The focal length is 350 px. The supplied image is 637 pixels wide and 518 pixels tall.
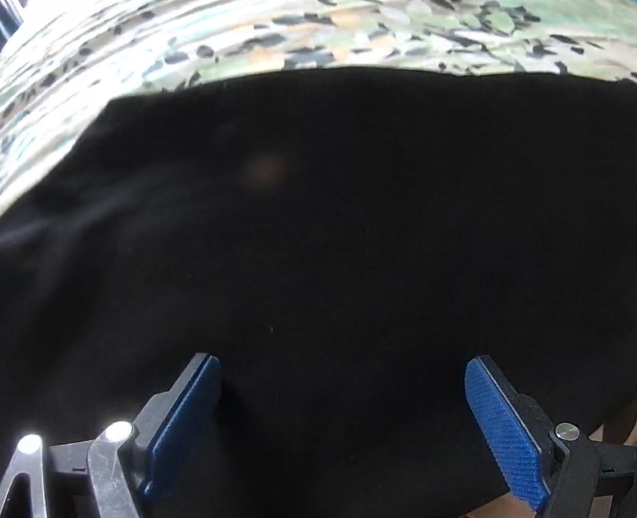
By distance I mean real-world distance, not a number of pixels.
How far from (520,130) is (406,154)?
2.58 inches

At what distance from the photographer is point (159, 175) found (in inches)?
6.11

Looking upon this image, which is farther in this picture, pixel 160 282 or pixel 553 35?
pixel 553 35

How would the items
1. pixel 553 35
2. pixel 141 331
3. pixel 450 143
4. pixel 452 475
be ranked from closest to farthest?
pixel 452 475, pixel 141 331, pixel 450 143, pixel 553 35

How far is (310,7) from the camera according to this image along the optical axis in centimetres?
27.5

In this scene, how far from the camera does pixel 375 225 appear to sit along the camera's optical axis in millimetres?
136

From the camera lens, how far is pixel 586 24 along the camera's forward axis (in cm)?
25.4

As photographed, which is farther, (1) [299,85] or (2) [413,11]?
(2) [413,11]

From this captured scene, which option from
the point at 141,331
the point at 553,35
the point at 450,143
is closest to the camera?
the point at 141,331

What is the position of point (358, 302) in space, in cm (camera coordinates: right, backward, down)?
(1.4, -12.3, 1.5)

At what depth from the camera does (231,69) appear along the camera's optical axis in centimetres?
22.7

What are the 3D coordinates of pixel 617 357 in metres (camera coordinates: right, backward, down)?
(0.124, -0.102, 0.041)

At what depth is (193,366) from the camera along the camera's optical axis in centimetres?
10.1

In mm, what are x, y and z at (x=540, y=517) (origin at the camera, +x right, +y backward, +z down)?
(40, -41, 47)

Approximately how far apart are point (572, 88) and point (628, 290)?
5.29 inches

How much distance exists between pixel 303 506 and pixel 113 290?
0.113 metres

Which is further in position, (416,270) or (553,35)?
(553,35)

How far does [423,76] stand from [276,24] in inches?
6.74

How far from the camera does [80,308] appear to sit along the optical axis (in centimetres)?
13.1

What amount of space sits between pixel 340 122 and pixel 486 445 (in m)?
0.148

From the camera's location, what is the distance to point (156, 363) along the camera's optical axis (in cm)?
11.9

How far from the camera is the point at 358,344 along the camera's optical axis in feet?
0.381

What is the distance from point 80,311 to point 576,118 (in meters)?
0.277
